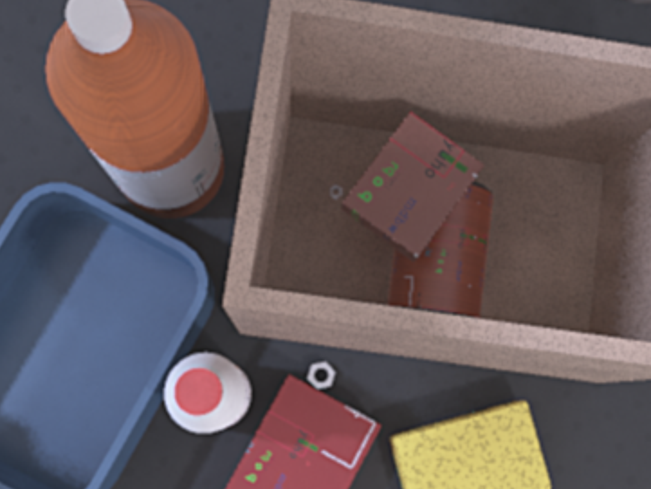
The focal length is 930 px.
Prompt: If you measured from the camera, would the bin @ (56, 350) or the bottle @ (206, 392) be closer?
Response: bottle

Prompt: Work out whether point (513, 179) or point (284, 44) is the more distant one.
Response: point (513, 179)

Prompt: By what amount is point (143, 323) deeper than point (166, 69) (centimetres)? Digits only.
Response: 22.9

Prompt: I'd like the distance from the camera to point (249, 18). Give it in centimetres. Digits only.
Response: 81.0

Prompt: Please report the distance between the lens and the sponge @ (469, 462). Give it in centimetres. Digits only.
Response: 72.4

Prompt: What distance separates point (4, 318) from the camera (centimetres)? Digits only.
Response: 75.6

